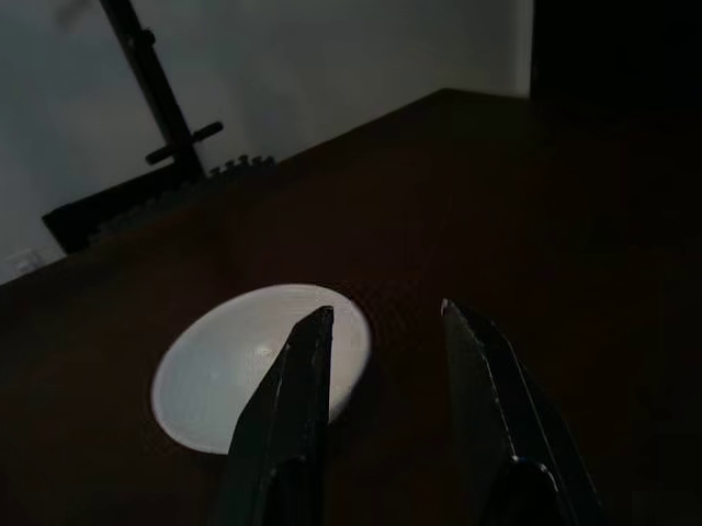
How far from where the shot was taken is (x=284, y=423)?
0.229ft

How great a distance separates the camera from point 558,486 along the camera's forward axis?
0.06 m

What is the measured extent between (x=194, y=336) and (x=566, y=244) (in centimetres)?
30.1

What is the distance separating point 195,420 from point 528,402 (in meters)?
0.25

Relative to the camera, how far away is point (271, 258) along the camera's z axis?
45.2 cm

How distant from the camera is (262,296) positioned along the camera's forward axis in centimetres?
33.3

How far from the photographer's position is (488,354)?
0.08 m

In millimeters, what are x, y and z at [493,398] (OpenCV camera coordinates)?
(24, 23, 76)

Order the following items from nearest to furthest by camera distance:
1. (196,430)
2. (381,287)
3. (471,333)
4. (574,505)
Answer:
(574,505) → (471,333) → (196,430) → (381,287)

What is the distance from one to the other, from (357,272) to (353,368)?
0.14 m

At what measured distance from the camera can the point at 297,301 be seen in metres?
0.33

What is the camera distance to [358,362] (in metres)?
0.27

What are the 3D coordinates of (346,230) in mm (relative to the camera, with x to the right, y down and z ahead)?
(-8, -32, 467)

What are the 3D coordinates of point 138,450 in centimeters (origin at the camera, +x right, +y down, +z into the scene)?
(-13.8, 12.2, 28.5)

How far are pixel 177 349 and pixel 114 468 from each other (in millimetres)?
80

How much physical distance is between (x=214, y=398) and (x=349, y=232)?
222 mm

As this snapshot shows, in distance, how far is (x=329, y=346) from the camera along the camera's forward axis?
0.312 ft

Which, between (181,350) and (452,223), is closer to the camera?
(181,350)

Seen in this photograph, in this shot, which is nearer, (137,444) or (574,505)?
(574,505)

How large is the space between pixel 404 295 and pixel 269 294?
0.351 ft

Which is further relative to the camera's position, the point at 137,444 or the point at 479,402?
the point at 137,444

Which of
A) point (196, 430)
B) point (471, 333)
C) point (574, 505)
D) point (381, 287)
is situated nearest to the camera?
point (574, 505)

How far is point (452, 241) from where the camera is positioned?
1.336ft
